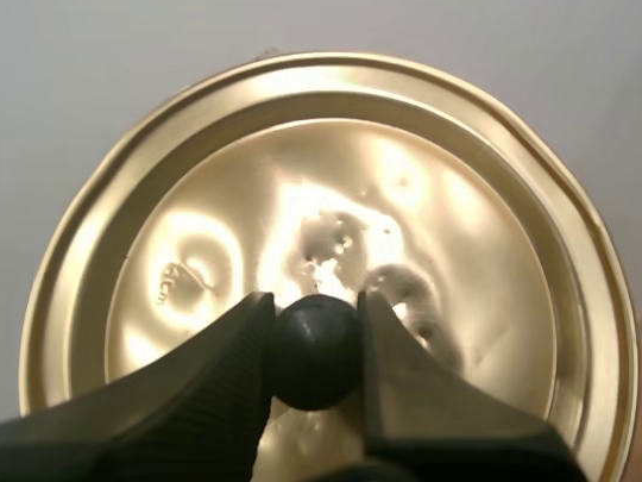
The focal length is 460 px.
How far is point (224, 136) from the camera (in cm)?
14.3
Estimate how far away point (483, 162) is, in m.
0.138
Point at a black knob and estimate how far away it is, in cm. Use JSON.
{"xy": [316, 352], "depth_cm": 11.1}
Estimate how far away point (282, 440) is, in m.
0.123
